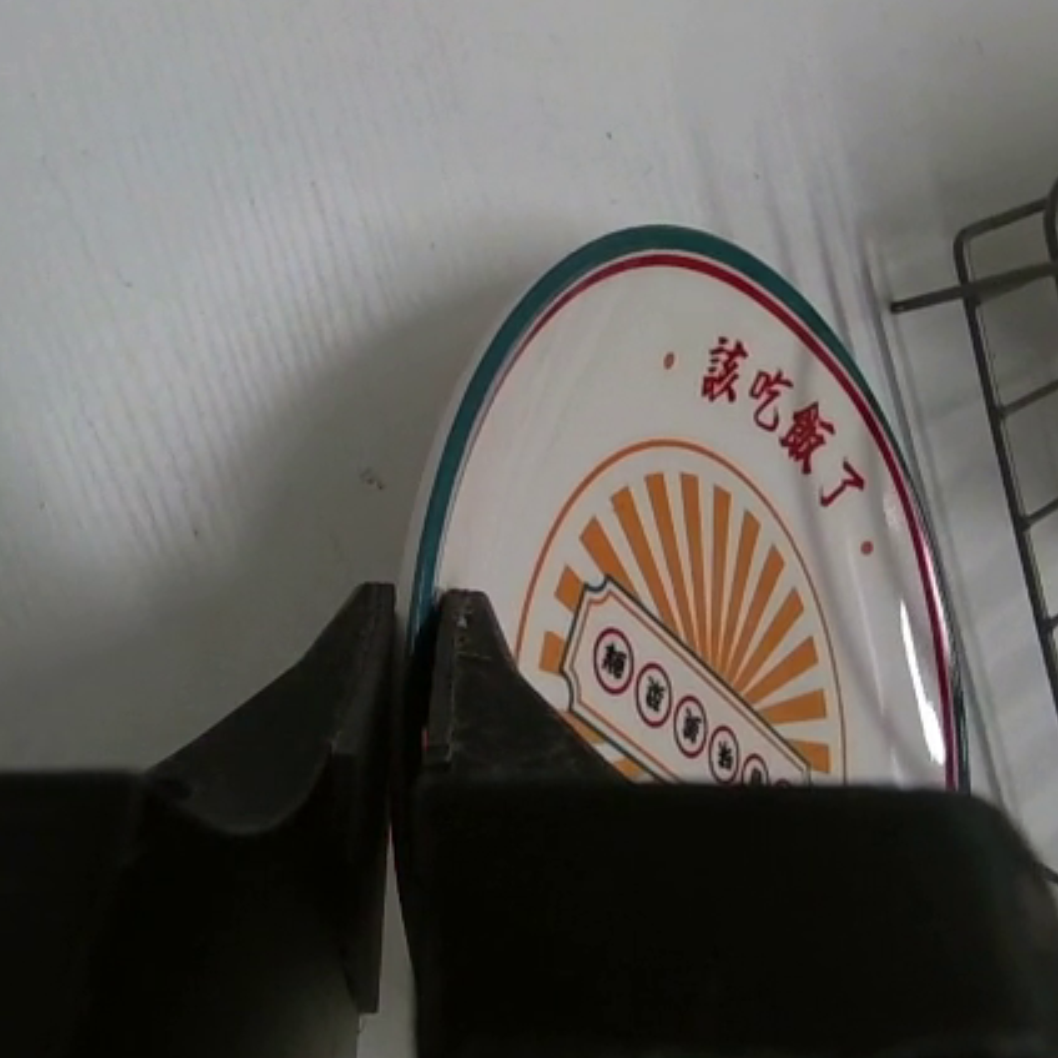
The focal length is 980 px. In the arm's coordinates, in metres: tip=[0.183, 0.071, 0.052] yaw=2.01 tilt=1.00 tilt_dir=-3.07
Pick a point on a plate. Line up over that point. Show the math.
Plate: pixel (724, 517)
Going straight down, the gripper lands at: (320, 592)
Error right in the picture ≈ 0.085 m
Error up in the picture ≈ 0.014 m
Picture right, in the arm's axes = (cos(yaw), sin(yaw)) = (cos(2.01), sin(2.01)) = (-0.425, 0.905)
Picture up, in the arm's axes = (-sin(yaw), cos(yaw)) = (-0.905, -0.425)
Move = error right × picture right + error up × picture up = 0.085 × (-0.425, 0.905) + 0.014 × (-0.905, -0.425) = (-0.049, 0.071) m
New position = tip + move = (0.183, 0.071) + (-0.049, 0.071) = (0.134, 0.142) m
Length of the move = √((-0.049)² + 0.071²) = 0.086 m
Lined up before the move (within 0.02 m)? 0.086 ≥ 0.02, so no
